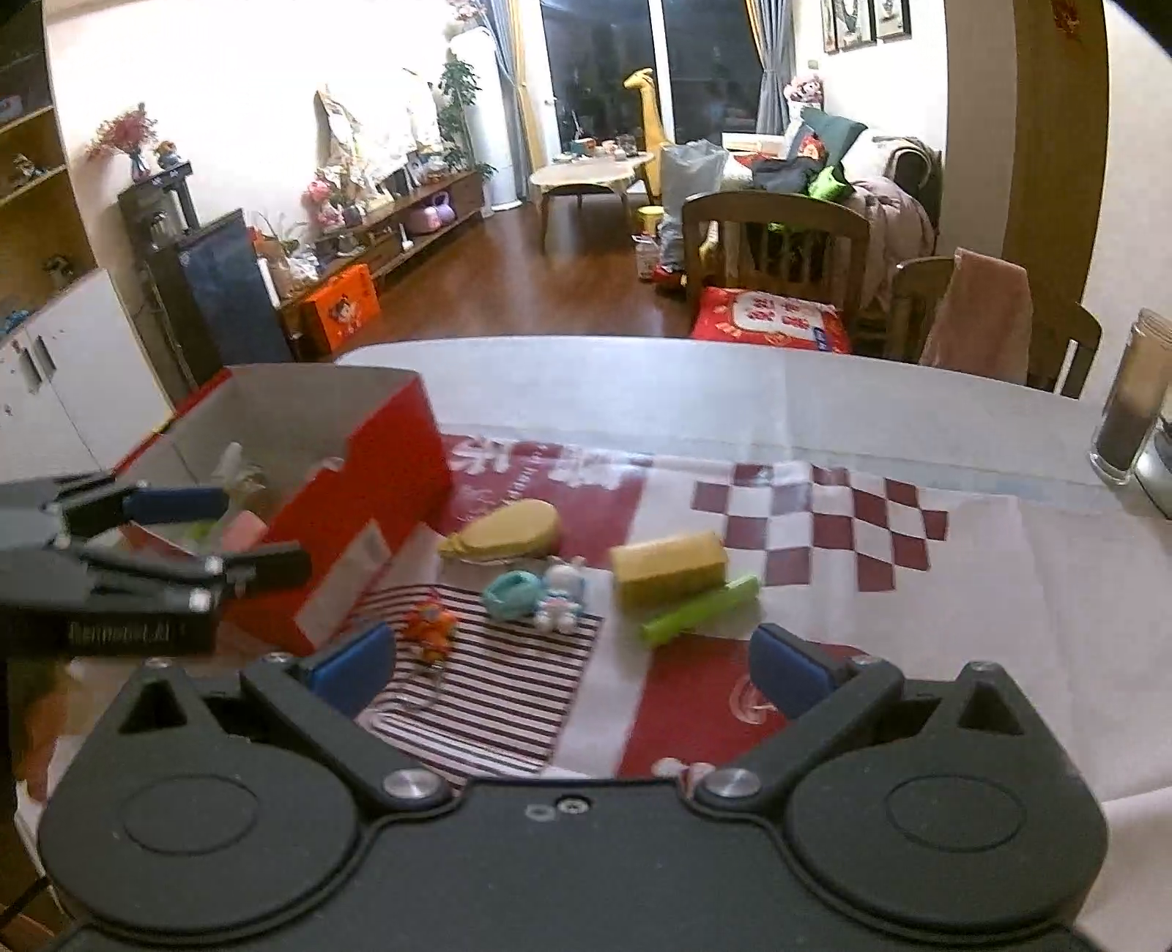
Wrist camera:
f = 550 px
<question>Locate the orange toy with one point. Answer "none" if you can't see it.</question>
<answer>(x=433, y=623)</answer>
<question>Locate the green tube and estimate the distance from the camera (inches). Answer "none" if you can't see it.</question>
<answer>(x=700, y=608), 12.7 inches</answer>
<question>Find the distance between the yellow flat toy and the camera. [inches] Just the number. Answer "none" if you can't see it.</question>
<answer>15.3</answer>
